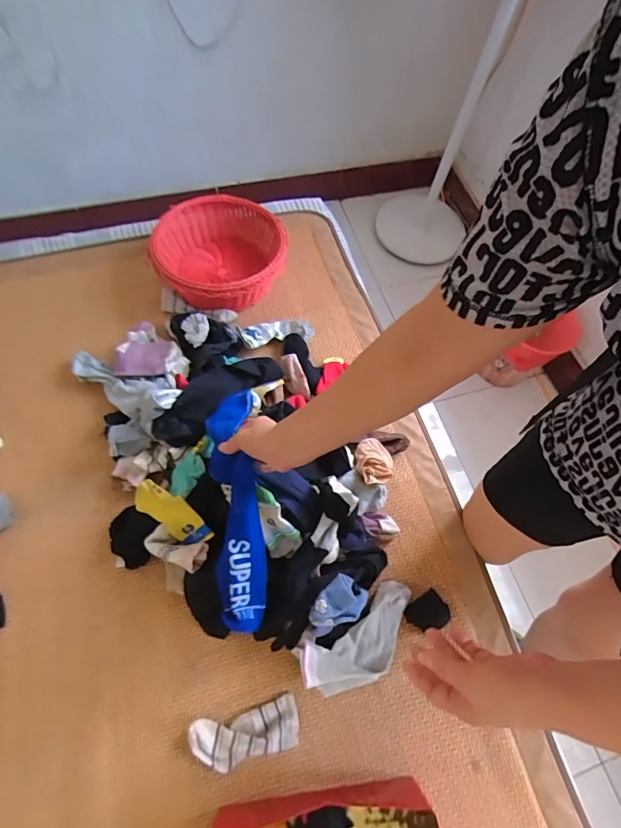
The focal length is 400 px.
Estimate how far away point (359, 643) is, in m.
0.59
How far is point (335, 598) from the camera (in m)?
0.58
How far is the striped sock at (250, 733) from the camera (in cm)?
57.9
